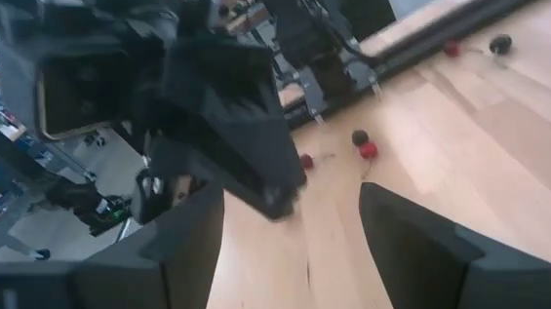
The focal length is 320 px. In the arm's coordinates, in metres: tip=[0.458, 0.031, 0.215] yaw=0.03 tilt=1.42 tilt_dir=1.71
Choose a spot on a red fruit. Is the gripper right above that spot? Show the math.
Red fruit: pixel (369, 150)
Where the gripper would land: below the picture
Offset right in the picture ≈ 0.019 m
Offset up in the picture ≈ 0.274 m
Picture right, in the arm's axes = (cos(yaw), sin(yaw)) = (cos(0.03), sin(0.03)) = (1.000, 0.030)
Picture up, in the arm's axes = (-sin(yaw), cos(yaw)) = (-0.030, 1.000)
Move = offset right × picture right + offset up × picture up = 0.019 × (1.000, 0.030) + 0.274 × (-0.030, 1.000) = (0.011, 0.275) m
New position = tip + move = (0.458, 0.031) + (0.011, 0.275) = (0.469, 0.306) m
Distance to move = √(0.011² + 0.275²) = 0.275 m
Lined up (within 0.02 m)? 0.275 ≥ 0.02, so no
